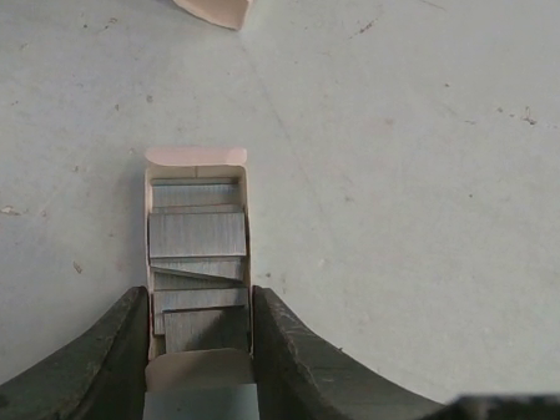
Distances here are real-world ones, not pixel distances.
How long would a straight line from the spot at pixel (468, 160) to the spot at pixel (415, 30) be?

49 mm.

Which is farther out, the spot at pixel (415, 30) or the spot at pixel (348, 310)?

The spot at pixel (415, 30).

Depth order question: does the spot at pixel (240, 288) come after the spot at pixel (546, 16) going away from the camera?

No.

So which is further, the spot at pixel (296, 133) or the spot at pixel (26, 413)?

The spot at pixel (296, 133).

So how far away from us is the spot at pixel (468, 160) in this picture?

175 mm.

If you measured straight from the spot at pixel (240, 288) to the spot at pixel (26, 413) with a ruler, what would you get?

87 mm.

